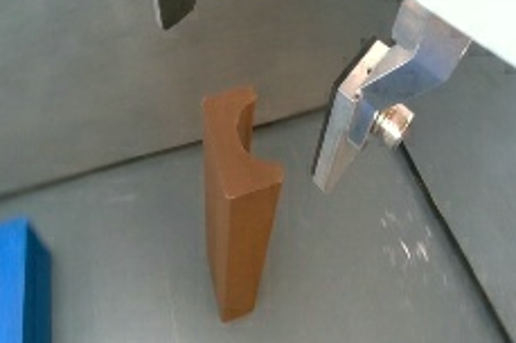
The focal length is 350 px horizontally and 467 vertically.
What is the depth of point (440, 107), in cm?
33.7
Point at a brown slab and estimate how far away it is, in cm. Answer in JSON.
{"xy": [244, 190], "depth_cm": 16.1}
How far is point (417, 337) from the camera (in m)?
0.280
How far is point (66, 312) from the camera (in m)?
0.281
